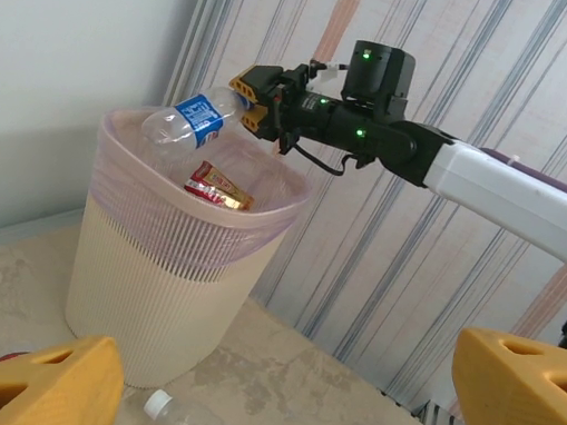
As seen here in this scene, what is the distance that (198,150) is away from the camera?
2.259ft

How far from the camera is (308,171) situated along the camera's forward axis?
0.822 meters

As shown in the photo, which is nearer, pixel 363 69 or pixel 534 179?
pixel 534 179

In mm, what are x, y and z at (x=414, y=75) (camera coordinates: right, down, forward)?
(218, -228, 710)

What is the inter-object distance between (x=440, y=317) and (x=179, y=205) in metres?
0.542

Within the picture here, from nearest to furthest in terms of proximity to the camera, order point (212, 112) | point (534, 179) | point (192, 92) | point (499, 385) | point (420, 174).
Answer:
point (499, 385), point (534, 179), point (420, 174), point (212, 112), point (192, 92)

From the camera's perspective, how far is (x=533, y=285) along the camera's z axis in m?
0.702

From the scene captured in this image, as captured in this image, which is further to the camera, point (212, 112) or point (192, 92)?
point (192, 92)

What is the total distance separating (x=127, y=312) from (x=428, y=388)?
57.4 cm

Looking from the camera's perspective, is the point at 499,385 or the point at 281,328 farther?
the point at 281,328

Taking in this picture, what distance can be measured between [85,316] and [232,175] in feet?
0.944

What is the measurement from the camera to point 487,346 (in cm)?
8.2

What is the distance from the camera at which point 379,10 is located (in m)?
0.711

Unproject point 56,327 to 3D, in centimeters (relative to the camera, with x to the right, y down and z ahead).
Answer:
(-31.4, 15.9, 60.1)

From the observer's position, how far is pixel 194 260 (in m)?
0.477

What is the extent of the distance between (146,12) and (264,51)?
23.3 cm

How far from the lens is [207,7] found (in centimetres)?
81.0

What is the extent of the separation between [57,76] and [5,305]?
14.86 inches

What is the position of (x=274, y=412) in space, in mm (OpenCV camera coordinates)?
(-13, 289, 641)

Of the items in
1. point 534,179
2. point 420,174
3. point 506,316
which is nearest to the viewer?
point 534,179

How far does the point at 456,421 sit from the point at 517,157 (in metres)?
0.479

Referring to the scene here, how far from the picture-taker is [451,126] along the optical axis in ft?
2.310

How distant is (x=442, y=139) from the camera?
0.430 m
